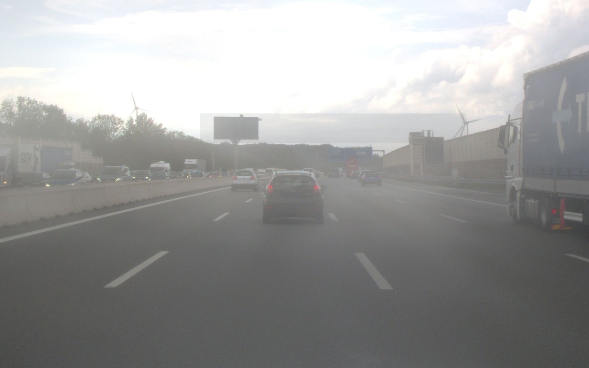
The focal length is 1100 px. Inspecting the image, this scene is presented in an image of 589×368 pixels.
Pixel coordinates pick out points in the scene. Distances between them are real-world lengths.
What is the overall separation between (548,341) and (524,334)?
329 millimetres

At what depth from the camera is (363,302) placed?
12.5 metres

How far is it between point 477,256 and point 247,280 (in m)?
5.61

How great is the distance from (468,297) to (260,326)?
3.33 m

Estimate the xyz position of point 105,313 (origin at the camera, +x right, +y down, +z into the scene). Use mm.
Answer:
(-1938, 1315, 11338)

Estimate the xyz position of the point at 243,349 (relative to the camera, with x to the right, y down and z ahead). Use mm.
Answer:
(-425, 1368, 9200)

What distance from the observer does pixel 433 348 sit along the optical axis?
30.7ft

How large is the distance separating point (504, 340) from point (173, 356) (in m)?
3.01

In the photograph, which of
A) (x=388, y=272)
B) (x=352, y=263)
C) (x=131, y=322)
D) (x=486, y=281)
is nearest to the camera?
(x=131, y=322)

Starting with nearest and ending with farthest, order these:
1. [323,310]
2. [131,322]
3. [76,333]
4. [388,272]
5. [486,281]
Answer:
[76,333]
[131,322]
[323,310]
[486,281]
[388,272]

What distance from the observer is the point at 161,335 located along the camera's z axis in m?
9.96

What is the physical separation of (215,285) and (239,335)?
407cm

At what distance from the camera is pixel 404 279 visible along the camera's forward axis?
15025 mm

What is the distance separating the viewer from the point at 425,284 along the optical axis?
14416 mm

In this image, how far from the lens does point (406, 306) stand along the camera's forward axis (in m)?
12.1

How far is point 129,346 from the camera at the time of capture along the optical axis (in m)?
9.34

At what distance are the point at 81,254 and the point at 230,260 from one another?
9.10 feet

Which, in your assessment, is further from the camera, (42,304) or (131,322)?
(42,304)

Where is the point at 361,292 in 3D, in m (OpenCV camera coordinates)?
(0.81, 1.31, 13.39)

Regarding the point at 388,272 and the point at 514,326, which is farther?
the point at 388,272

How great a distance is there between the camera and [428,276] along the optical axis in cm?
1553

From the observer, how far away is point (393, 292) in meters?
13.6

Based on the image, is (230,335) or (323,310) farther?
(323,310)
